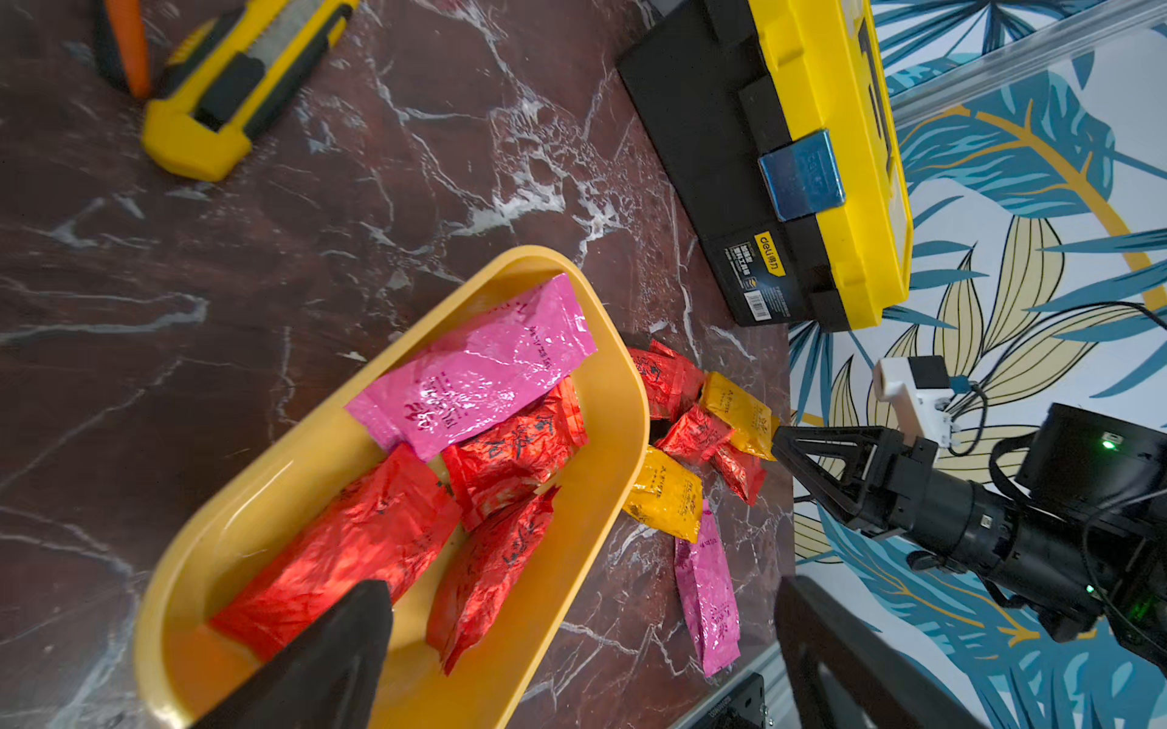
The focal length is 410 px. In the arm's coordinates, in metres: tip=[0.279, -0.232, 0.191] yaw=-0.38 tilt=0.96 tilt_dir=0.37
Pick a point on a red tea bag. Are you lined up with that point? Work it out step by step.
Red tea bag: at (378, 535)
Where the gripper would land, going straight down: (361, 502)
Gap right in the picture: about 0.007 m
Gap up in the picture: about -0.015 m
Picture right, in the arm's axes = (cos(yaw), sin(yaw)) = (cos(-0.38), sin(-0.38)) = (0.929, -0.371)
Picture up, in the arm's axes = (-sin(yaw), cos(yaw)) = (0.371, 0.929)
Move = gap right * picture right + gap up * picture up = 0.007 * (0.929, -0.371) + (-0.015) * (0.371, 0.929) = (0.001, -0.017) m
New position = tip + move = (0.279, -0.232) + (0.001, -0.017) = (0.280, -0.249) m
Distance to move = sqrt(0.001^2 + (-0.017)^2) = 0.017 m
Lined up (within 0.02 m)? 0.017 < 0.02, so yes
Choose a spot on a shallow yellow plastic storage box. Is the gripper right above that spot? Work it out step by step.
Shallow yellow plastic storage box: at (192, 666)
Where the gripper would land, going straight down: (361, 502)
Gap right in the picture: about -0.058 m
Gap up in the picture: about -0.040 m
Picture right, in the arm's axes = (cos(yaw), sin(yaw)) = (cos(-0.38), sin(-0.38)) = (0.929, -0.371)
Picture up, in the arm's axes = (-sin(yaw), cos(yaw)) = (0.371, 0.929)
Move = gap right * picture right + gap up * picture up = -0.058 * (0.929, -0.371) + (-0.040) * (0.371, 0.929) = (-0.069, -0.016) m
New position = tip + move = (0.279, -0.232) + (-0.069, -0.016) = (0.210, -0.248) m
Distance to move = sqrt((-0.069)^2 + (-0.016)^2) = 0.071 m
Lined up (within 0.02 m)? 0.071 >= 0.02, so no
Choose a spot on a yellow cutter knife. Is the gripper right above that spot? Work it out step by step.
Yellow cutter knife: at (237, 69)
Where the gripper would land, going straight down: (361, 502)
Gap right in the picture: about -0.060 m
Gap up in the picture: about 0.183 m
Picture right, in the arm's axes = (cos(yaw), sin(yaw)) = (cos(-0.38), sin(-0.38)) = (0.929, -0.371)
Picture up, in the arm's axes = (-sin(yaw), cos(yaw)) = (0.371, 0.929)
Move = gap right * picture right + gap up * picture up = -0.060 * (0.929, -0.371) + 0.183 * (0.371, 0.929) = (0.012, 0.192) m
New position = tip + move = (0.279, -0.232) + (0.012, 0.192) = (0.291, -0.040) m
Distance to move = sqrt(0.012^2 + 0.192^2) = 0.192 m
Lined up (within 0.02 m)? 0.192 >= 0.02, so no
